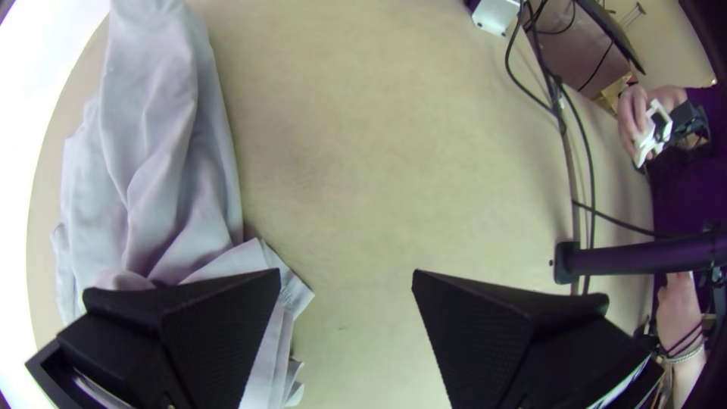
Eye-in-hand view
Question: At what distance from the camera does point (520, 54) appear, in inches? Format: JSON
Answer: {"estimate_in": 10.0}

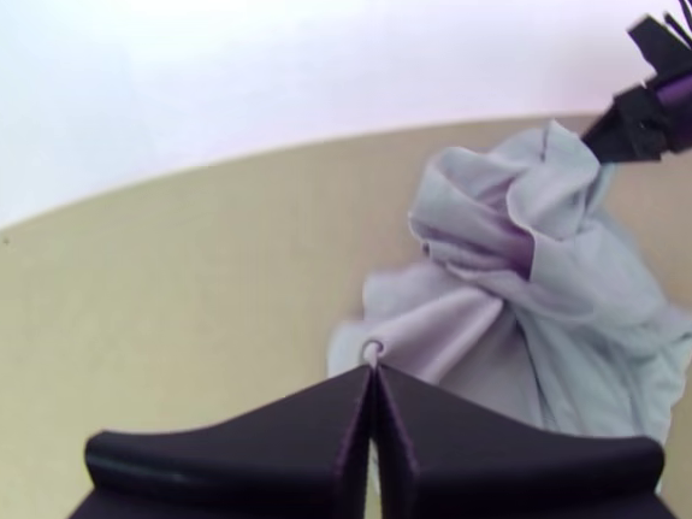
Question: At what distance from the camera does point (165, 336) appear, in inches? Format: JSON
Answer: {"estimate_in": 11.8}

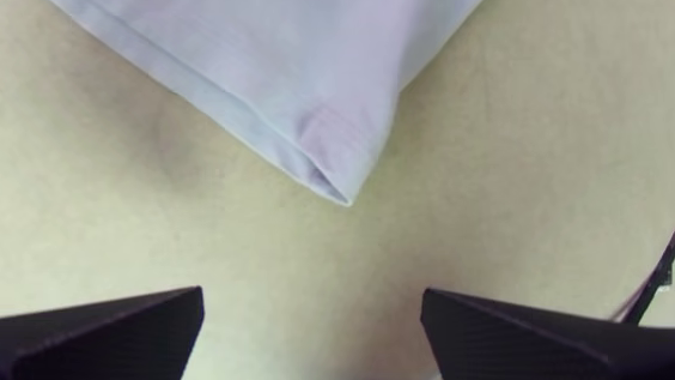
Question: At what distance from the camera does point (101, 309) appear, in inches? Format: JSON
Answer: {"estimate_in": 2.7}

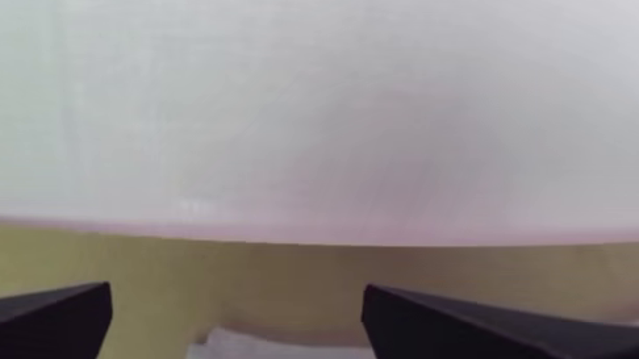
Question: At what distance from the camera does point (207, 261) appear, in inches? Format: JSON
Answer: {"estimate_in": 9.1}

